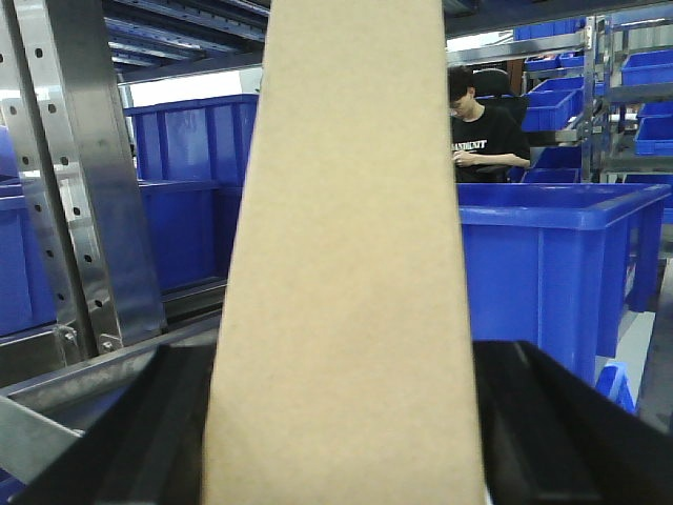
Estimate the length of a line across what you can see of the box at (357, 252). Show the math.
Actual size ~ 4.1 cm
Endpoints: (233, 252), (462, 252)
Size in pixels = 462 - 233 = 229 px
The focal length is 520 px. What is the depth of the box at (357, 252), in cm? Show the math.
Depth = focal length * actual size / size in pixels = 520 * 4.1 / 229 = 9.3 cm
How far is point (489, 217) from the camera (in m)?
0.454
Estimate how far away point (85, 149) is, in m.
0.512
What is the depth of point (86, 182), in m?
0.517
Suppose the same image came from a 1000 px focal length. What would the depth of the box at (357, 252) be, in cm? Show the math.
Depth = focal length * actual size / size in pixels = 1000 * 4.1 / 229 = 17.9 cm
